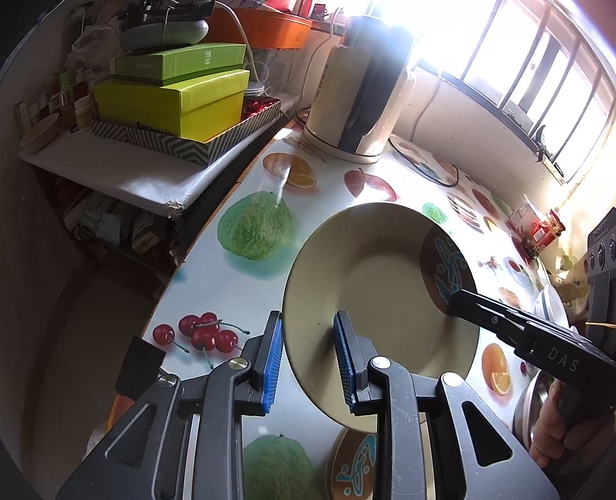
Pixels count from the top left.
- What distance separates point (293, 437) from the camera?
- 13.6 cm
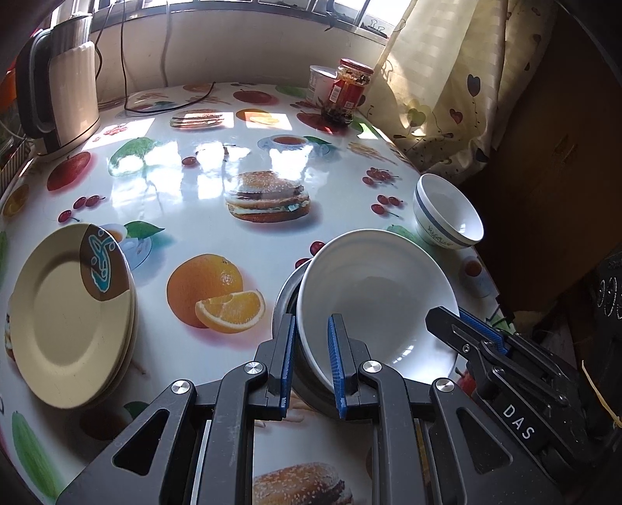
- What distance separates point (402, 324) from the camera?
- 15.8 cm
